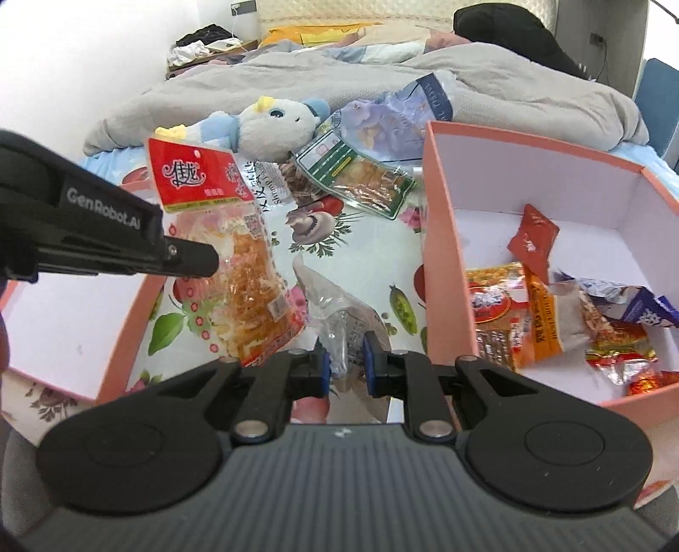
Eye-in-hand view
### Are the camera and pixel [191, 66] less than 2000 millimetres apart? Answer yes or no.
Yes.

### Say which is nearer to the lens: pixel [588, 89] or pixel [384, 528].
Pixel [384, 528].

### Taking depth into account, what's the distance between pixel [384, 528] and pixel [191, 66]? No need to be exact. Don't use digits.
One thousand nine hundred forty-three millimetres.

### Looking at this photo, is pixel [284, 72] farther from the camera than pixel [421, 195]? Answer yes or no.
Yes.

